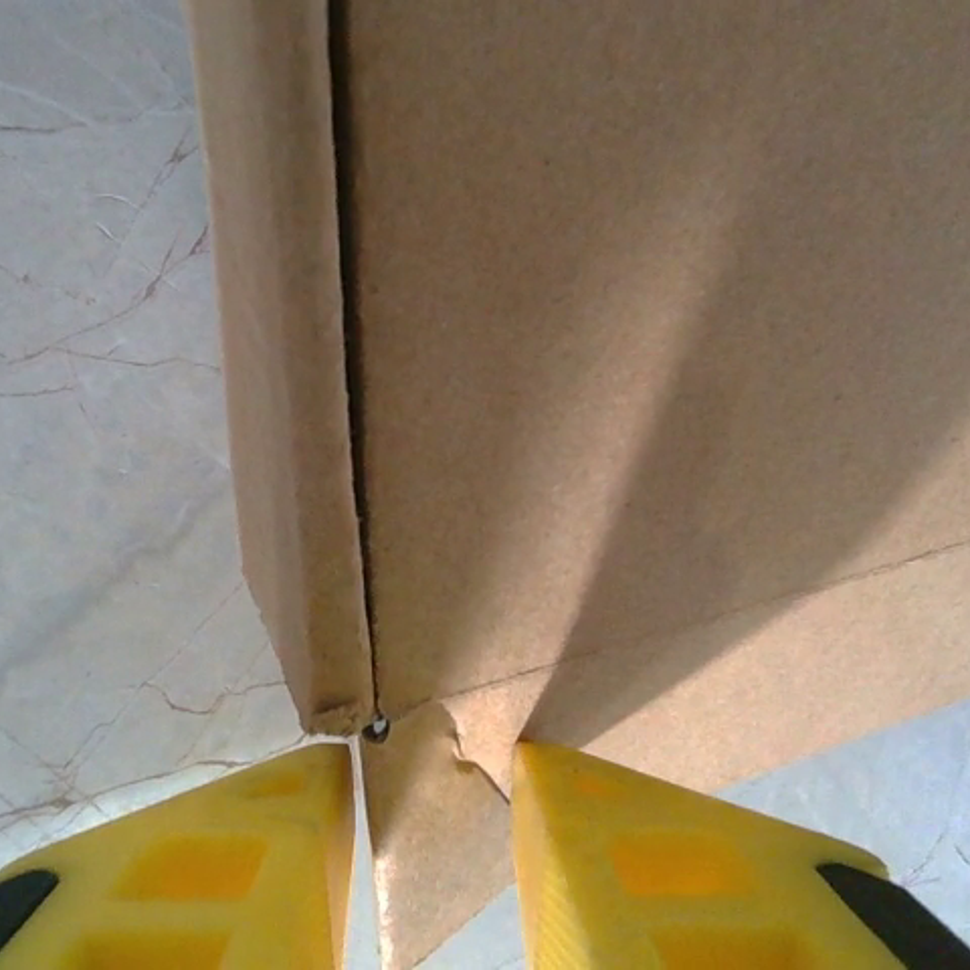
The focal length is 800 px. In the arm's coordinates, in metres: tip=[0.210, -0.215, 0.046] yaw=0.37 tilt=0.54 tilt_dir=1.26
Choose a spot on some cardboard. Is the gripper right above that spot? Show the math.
Cardboard: pixel (712, 281)
Going straight down, the gripper lands at: (431, 787)
Gap right in the image ≈ 0.015 m
Gap up in the image ≈ 0.054 m
Image right, in the arm's axes = (cos(yaw), sin(yaw)) = (cos(0.37), sin(0.37)) = (0.932, 0.362)
Image up, in the arm's axes = (-sin(yaw), cos(yaw)) = (-0.362, 0.932)
Move = gap right * image right + gap up * image up = 0.015 * (0.932, 0.362) + 0.054 * (-0.362, 0.932) = (-0.006, 0.056) m
Target = tip + move = (0.210, -0.215) + (-0.006, 0.056) = (0.204, -0.159) m
Distance to move = sqrt((-0.006)^2 + 0.056^2) = 0.056 m
Lined up (within 0.02 m)? 0.056 >= 0.02, so no
